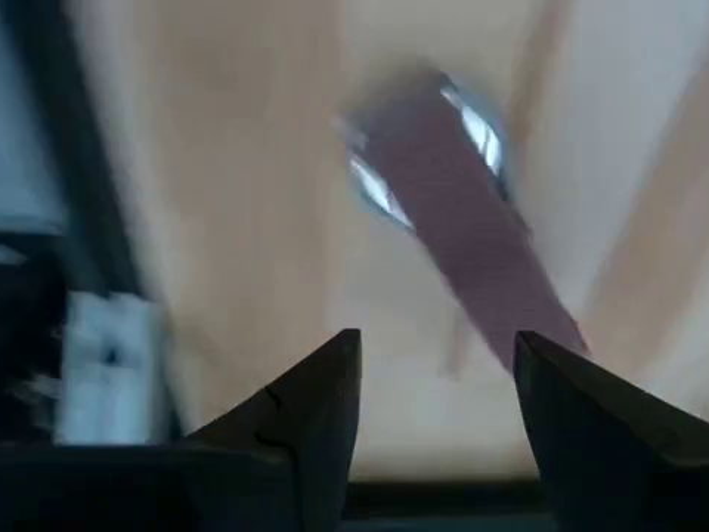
Tell me if the surface at (x=368, y=241) is farther away than the surface at (x=166, y=92). (yes/no)
Yes.
Give me the direct distance from the surface at (x=166, y=92) to the surface at (x=368, y=241). Reply in plain English.
It comes to 6 centimetres.
Please tell me the depth of the surface at (x=238, y=238) as seen from the camera. Reply in plain English.
I'd say 14 centimetres.
Tell me which of the surface at (x=638, y=82) and the surface at (x=662, y=418) is more distant from the lens. Reply in plain English.
That would be the surface at (x=638, y=82).
How much distance separates the camera from the surface at (x=203, y=141)? Reply in plain English.
Somewhere near 13 centimetres.
Give me the direct distance from the surface at (x=203, y=141) to the surface at (x=662, y=418). Reply in plain English.
It comes to 12 centimetres.
Estimate how far from the lens the surface at (x=437, y=37) is. Reply in plain English.
11 centimetres.
